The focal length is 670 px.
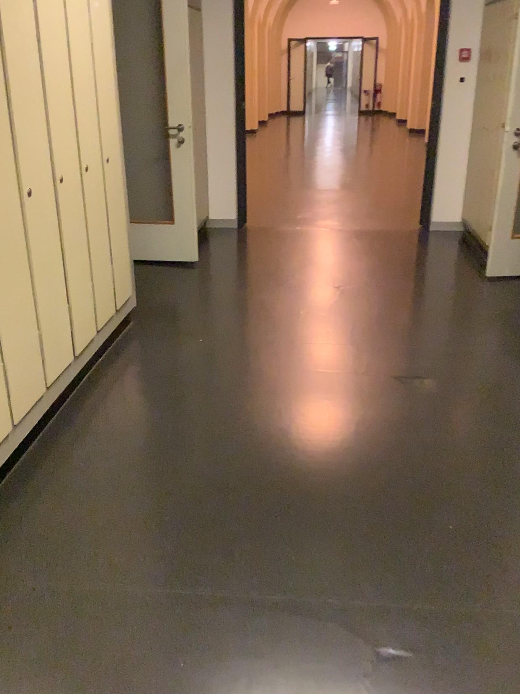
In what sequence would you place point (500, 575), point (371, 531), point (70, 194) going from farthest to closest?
point (70, 194), point (371, 531), point (500, 575)

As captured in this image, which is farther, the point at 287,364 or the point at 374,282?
the point at 374,282

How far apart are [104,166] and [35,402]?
1.29 metres

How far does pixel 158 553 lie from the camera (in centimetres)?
209

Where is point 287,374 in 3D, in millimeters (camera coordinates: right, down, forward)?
(132, 132, 3267)

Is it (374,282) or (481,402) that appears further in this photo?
(374,282)

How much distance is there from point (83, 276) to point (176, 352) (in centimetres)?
70

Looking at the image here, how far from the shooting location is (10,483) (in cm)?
238

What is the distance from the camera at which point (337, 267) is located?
493cm

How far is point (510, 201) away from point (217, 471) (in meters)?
3.08

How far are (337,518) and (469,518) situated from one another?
438 millimetres

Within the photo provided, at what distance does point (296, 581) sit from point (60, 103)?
2.05m

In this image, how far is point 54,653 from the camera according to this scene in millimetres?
1728

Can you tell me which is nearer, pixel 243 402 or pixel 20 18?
pixel 20 18

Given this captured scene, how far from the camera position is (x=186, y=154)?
483 cm

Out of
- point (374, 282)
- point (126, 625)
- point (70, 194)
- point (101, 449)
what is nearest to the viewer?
point (126, 625)

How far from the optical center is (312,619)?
72.7 inches

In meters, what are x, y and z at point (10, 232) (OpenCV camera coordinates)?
(-0.87, -0.40, 2.32)

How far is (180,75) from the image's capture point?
4.59 metres

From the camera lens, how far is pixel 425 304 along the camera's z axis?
416 cm

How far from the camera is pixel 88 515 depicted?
88.5 inches

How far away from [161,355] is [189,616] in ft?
5.96

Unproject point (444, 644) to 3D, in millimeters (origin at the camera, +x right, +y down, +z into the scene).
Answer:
(479, 772, 1758)
